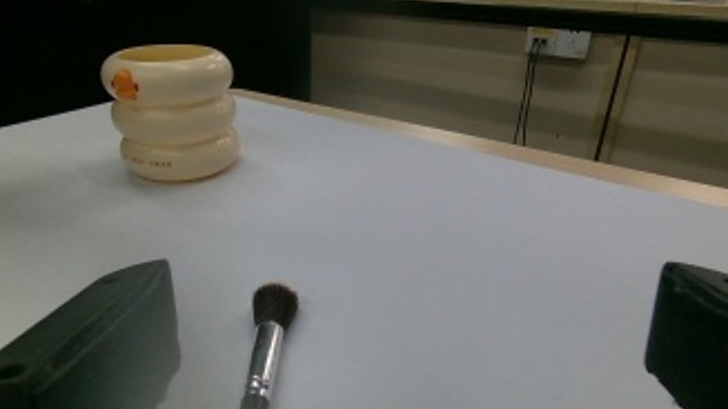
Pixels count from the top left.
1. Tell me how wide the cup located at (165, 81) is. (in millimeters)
98 mm wide.
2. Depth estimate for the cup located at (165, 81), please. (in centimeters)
That's 36.3 cm.
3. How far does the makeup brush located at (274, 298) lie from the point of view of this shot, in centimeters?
25.3 cm from the camera.
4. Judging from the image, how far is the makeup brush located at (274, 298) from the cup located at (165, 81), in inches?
Straight line: 8.4 in.
